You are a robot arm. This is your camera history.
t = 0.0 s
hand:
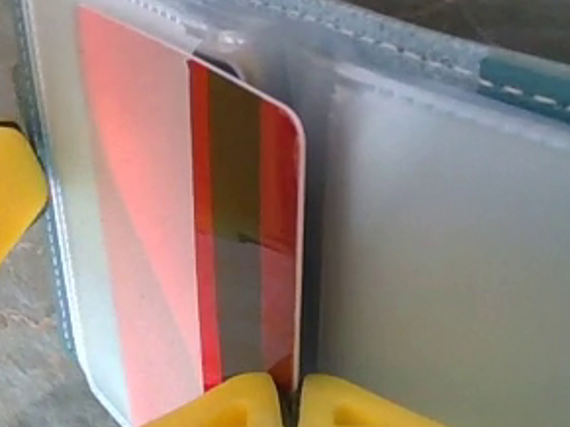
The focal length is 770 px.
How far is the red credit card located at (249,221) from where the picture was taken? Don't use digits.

Ten centimetres

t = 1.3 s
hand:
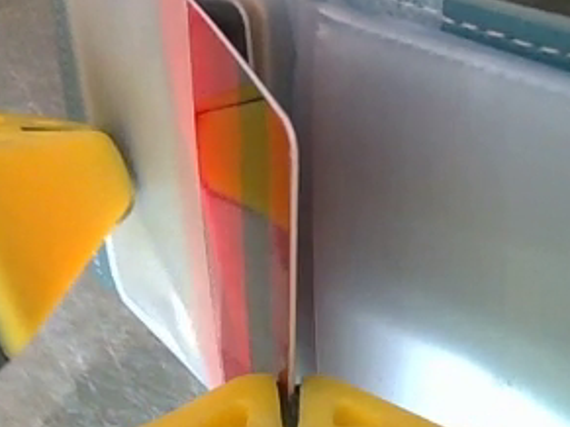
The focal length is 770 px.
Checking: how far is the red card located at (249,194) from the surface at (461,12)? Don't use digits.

Four centimetres

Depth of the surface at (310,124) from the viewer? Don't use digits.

Twelve centimetres

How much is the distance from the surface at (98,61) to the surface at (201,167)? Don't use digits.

Five centimetres

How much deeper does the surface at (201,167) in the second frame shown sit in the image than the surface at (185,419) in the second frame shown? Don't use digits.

Four centimetres

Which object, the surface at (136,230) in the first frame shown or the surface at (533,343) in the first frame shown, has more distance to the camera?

The surface at (136,230) in the first frame shown

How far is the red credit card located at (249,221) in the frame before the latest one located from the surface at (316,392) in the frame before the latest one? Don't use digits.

Three centimetres

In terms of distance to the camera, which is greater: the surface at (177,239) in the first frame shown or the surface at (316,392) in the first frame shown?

The surface at (177,239) in the first frame shown

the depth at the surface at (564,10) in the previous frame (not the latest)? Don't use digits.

Eight centimetres

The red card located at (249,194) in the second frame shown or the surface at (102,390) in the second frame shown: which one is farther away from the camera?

The surface at (102,390) in the second frame shown

